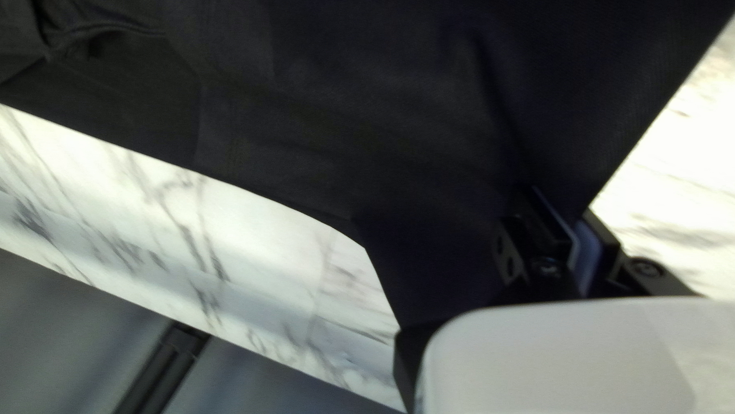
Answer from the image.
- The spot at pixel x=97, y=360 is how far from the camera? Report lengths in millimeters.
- 509 millimeters
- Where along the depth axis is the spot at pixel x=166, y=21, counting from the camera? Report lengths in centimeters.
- 20.7 centimeters
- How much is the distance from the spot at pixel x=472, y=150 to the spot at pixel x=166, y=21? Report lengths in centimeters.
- 16.3 centimeters
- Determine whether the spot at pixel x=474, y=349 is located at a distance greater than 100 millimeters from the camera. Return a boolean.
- false
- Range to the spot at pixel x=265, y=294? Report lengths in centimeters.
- 40.4 centimeters
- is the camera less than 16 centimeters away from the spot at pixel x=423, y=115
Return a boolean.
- false
